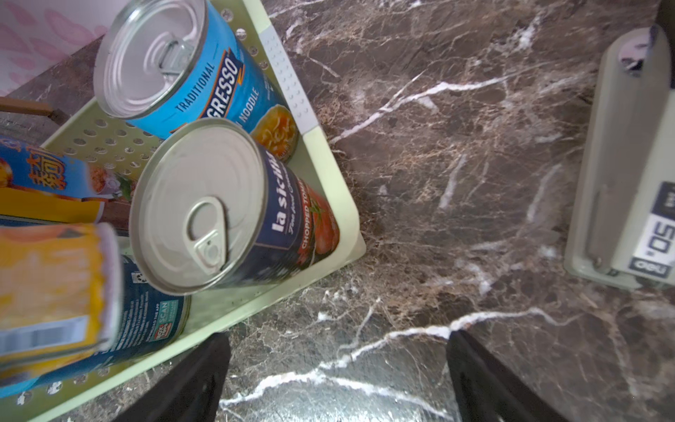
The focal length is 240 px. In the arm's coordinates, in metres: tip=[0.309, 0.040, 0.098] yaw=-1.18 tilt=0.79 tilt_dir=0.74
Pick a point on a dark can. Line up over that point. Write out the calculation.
Dark can: at (230, 223)
Going straight down, the gripper lands at: (374, 317)
Error right in the image ≈ -0.040 m
Error up in the image ≈ 0.045 m
Image right, in the arm's axes = (cos(yaw), sin(yaw)) = (cos(-1.18), sin(-1.18)) = (0.381, -0.925)
Image up, in the arm's axes = (-sin(yaw), cos(yaw)) = (0.925, 0.381)
Move = error right × image right + error up × image up = -0.040 × (0.381, -0.925) + 0.045 × (0.925, 0.381) = (0.026, 0.054) m
Target = tip + move = (0.309, 0.040) + (0.026, 0.054) = (0.335, 0.094) m
Length of the move = √(0.026² + 0.054²) = 0.060 m
Lined up already (within 0.02 m)? 0.060 ≥ 0.02, so no
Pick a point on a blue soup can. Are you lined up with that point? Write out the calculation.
Blue soup can: at (177, 72)
Going straight down, the gripper lands at: (374, 317)
Error right in the image ≈ -0.082 m
Error up in the image ≈ 0.124 m
Image right, in the arm's axes = (cos(yaw), sin(yaw)) = (cos(-1.18), sin(-1.18)) = (0.381, -0.925)
Image up, in the arm's axes = (-sin(yaw), cos(yaw)) = (0.925, 0.381)
Move = error right × image right + error up × image up = -0.082 × (0.381, -0.925) + 0.124 × (0.925, 0.381) = (0.083, 0.123) m
Target = tip + move = (0.309, 0.040) + (0.083, 0.123) = (0.392, 0.163) m
Length of the move = √(0.083² + 0.123²) = 0.148 m
Lined up (within 0.02 m)? 0.148 ≥ 0.02, so no
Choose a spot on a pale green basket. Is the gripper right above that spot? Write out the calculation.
Pale green basket: at (118, 150)
Going straight down, the gripper lands at: (374, 317)
Error right in the image ≈ -0.251 m
Error up in the image ≈ 0.142 m
Image right, in the arm's axes = (cos(yaw), sin(yaw)) = (cos(-1.18), sin(-1.18)) = (0.381, -0.925)
Image up, in the arm's axes = (-sin(yaw), cos(yaw)) = (0.925, 0.381)
Move = error right × image right + error up × image up = -0.251 × (0.381, -0.925) + 0.142 × (0.925, 0.381) = (0.036, 0.286) m
Target = tip + move = (0.309, 0.040) + (0.036, 0.286) = (0.345, 0.326) m
Length of the move = √(0.036² + 0.286²) = 0.288 m
Lined up (within 0.02 m)? 0.288 ≥ 0.02, so no
